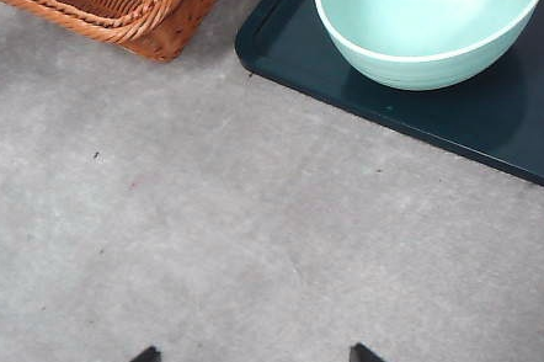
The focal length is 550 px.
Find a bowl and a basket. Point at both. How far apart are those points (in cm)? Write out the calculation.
Bowl: pixel (421, 11), depth ≈ 35.2 cm
Basket: pixel (137, 14), depth ≈ 34.3 cm
Difference across the image ≈ 17.8 cm
Depth difference = 35.2 - 34.3 = 0.9 cm
Total distance = √(difference across the image² + depth difference²) = √(17.8² + 0.9²) = 17.8 cm
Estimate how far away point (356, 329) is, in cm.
28.9
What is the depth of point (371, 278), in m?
0.298
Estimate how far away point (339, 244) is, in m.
0.311
